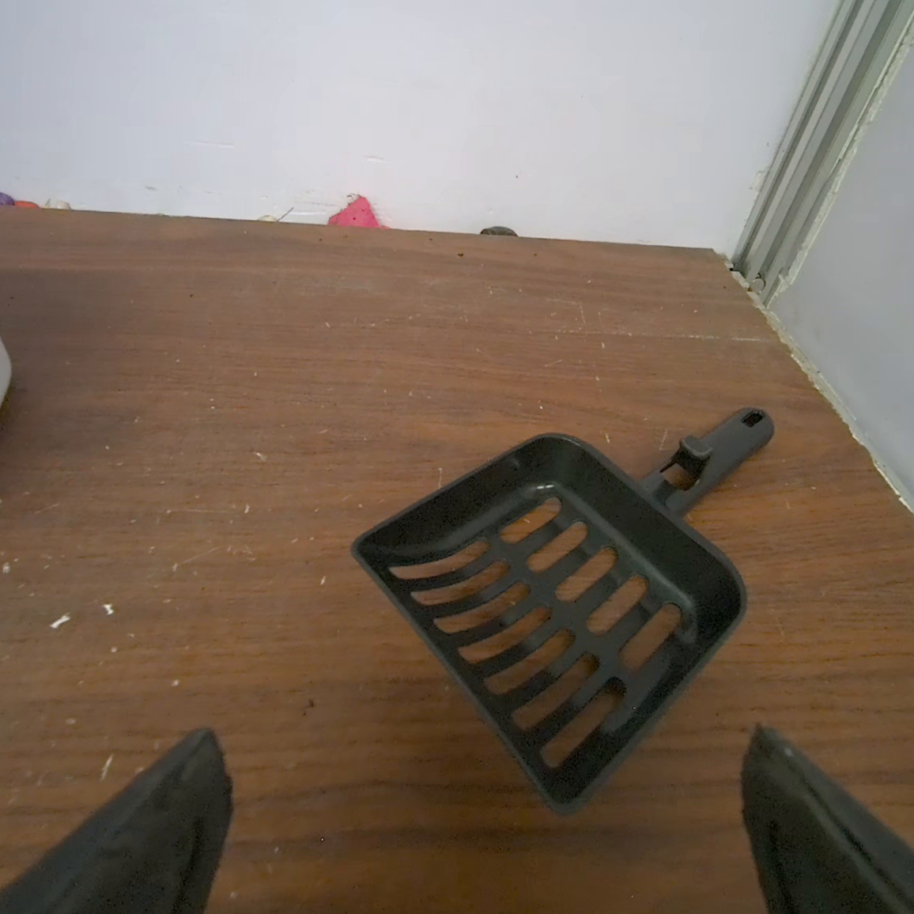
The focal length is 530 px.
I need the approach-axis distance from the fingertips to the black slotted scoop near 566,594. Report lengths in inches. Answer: 4.0 in
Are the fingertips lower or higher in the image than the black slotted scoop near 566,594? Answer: Lower
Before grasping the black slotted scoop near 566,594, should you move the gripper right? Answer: Yes
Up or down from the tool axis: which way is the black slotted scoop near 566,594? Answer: Down
